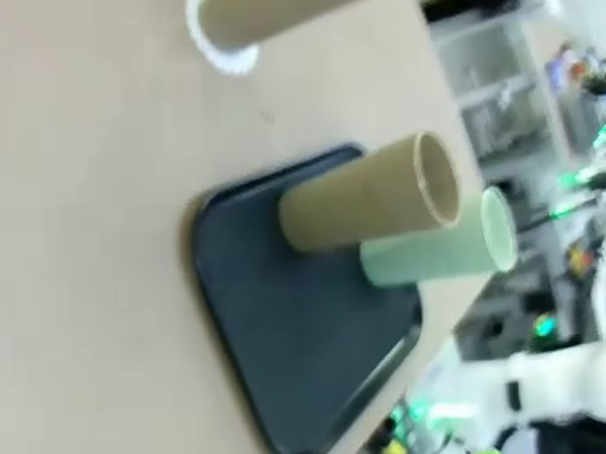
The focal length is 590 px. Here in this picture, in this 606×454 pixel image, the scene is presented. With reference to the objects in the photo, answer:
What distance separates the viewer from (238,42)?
54.5cm

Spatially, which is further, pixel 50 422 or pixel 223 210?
pixel 223 210

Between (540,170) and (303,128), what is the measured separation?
77.23 inches

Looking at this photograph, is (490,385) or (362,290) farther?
(490,385)

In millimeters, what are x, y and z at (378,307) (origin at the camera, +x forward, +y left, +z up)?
(679, -89, -93)

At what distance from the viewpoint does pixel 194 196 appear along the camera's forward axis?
1.612 ft

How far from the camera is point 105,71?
1.449ft

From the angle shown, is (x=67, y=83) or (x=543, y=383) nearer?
(x=67, y=83)

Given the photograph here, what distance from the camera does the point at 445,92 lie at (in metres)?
1.04

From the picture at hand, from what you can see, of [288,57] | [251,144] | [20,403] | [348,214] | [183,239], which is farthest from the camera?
[288,57]

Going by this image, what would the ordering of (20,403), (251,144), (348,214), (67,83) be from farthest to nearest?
(251,144)
(348,214)
(67,83)
(20,403)

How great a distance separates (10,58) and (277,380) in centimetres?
34.8

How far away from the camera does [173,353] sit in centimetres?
43.5

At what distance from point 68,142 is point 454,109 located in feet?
2.67

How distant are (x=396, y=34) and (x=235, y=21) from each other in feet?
1.54

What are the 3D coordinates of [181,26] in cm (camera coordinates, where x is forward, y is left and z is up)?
(52.5, 11.1, 18.9)

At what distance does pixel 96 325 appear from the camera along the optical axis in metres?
0.39

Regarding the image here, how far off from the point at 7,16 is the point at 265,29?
0.24 m

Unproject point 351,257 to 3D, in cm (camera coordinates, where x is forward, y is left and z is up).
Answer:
(65.7, -5.4, -3.4)

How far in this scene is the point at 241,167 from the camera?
21.56 inches

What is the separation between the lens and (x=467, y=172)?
104.1cm

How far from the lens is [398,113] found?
848mm

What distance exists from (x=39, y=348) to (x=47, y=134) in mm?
150
